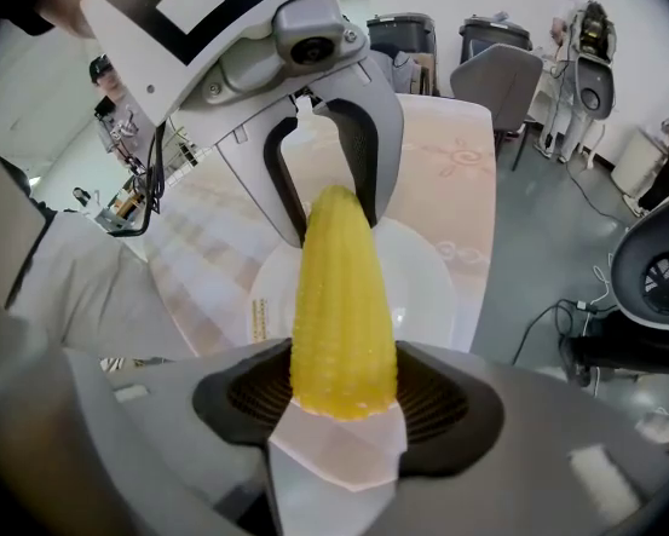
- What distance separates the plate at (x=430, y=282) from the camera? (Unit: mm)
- It's 124 mm away.
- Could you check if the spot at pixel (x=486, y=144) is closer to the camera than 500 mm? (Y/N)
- Y.
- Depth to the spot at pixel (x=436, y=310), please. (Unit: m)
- That's 0.116 m.
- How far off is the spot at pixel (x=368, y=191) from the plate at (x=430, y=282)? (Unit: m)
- Close to 0.079 m.
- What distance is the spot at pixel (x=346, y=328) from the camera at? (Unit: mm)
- It's 81 mm away.
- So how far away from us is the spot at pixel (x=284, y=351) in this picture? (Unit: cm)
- Estimated at 8.2 cm.
